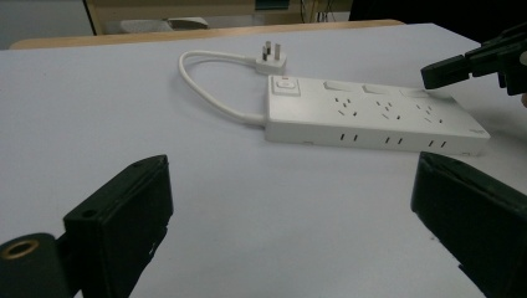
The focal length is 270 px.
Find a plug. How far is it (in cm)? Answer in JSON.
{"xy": [271, 61], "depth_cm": 34.1}
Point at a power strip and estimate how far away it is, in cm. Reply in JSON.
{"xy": [329, 113], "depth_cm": 25.5}
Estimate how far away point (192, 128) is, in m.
0.26
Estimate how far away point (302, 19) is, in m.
1.51
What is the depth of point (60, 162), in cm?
21.1
